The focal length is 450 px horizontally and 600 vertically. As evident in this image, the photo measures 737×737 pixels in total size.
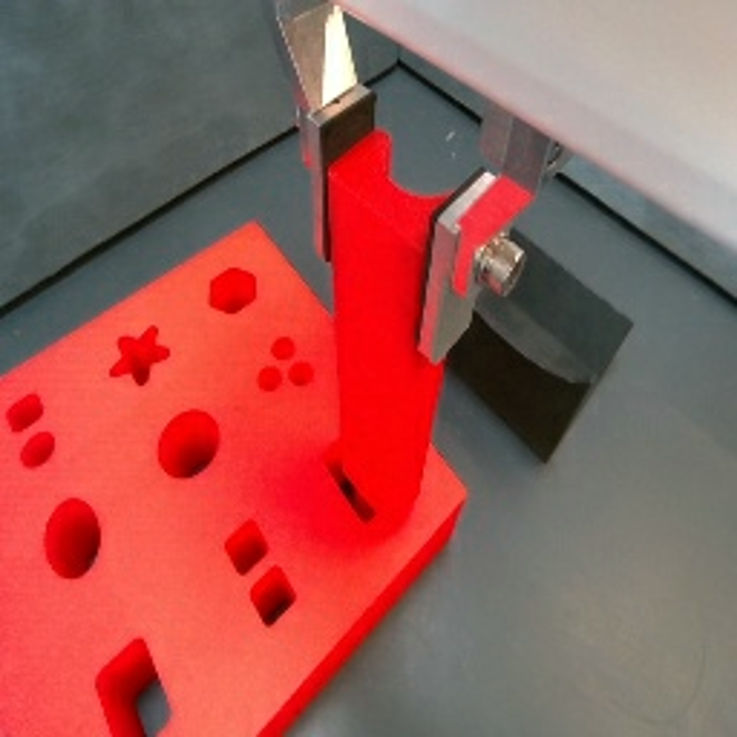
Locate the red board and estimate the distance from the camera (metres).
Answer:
(174, 551), 0.234 metres

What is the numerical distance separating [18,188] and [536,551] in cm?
44.7

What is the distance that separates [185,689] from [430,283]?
184mm

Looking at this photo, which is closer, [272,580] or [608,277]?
[272,580]

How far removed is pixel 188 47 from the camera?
0.430 metres

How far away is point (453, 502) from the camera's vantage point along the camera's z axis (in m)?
0.253

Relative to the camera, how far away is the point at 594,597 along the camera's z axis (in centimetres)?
27.7

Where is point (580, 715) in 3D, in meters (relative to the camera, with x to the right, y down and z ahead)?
(0.122, 0.143, 0.248)

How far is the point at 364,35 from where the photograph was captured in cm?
53.0

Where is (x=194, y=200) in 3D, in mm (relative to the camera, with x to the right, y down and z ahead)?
(-162, -126, 439)

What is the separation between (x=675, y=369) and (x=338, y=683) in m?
0.317

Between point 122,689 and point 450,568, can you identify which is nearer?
point 122,689

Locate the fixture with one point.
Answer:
(539, 355)

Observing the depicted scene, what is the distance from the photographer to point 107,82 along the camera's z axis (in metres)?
0.395

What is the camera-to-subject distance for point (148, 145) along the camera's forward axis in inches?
16.36

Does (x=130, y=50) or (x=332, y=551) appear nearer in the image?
(x=332, y=551)

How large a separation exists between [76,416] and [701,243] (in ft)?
1.667

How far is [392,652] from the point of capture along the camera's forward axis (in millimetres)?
261

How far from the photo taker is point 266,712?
0.666ft
